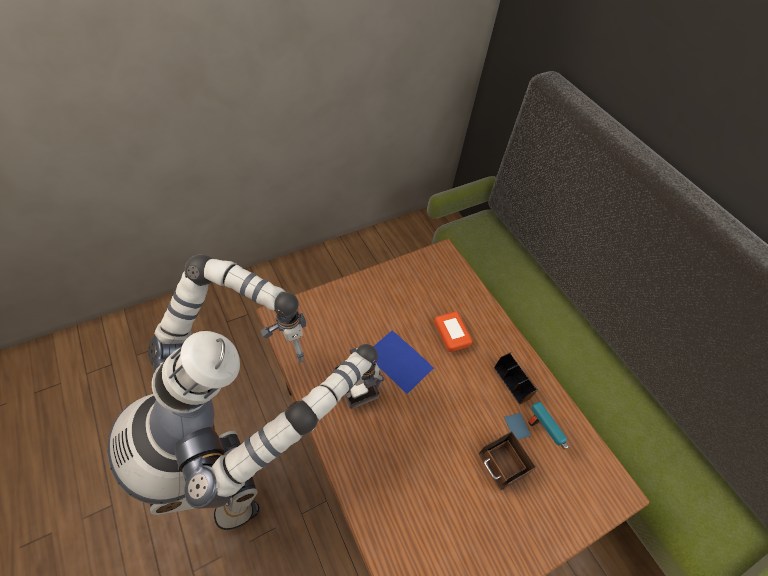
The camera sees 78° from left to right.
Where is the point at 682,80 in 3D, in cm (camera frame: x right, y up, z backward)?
(103.8, 72.1, -165.2)

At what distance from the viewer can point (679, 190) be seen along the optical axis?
1.67 m

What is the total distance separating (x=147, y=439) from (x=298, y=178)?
1.59 meters

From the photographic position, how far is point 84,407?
2320 mm

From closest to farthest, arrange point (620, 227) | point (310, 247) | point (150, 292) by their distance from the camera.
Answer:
point (620, 227) → point (150, 292) → point (310, 247)

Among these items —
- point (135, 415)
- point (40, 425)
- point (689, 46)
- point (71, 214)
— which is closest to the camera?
point (135, 415)

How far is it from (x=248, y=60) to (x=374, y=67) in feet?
1.97

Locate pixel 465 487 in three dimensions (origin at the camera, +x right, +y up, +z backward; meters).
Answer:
(0.261, -0.638, -1.520)

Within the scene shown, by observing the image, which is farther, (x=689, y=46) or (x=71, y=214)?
(x=71, y=214)

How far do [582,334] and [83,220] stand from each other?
2.34 meters

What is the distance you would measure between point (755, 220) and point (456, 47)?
1.52 m

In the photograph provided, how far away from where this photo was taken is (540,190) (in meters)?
2.23

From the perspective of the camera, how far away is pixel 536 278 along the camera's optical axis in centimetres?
241.9

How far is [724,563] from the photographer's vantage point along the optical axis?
5.652 feet

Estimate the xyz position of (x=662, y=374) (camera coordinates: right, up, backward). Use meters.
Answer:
(1.149, -0.357, -1.961)

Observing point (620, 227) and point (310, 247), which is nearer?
point (620, 227)

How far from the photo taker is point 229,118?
2.08m

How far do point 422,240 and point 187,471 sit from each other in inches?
85.76

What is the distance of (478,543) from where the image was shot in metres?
1.43

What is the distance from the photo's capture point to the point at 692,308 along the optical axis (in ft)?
5.68

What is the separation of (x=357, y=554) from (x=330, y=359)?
0.94m

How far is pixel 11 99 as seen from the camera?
1.63 metres
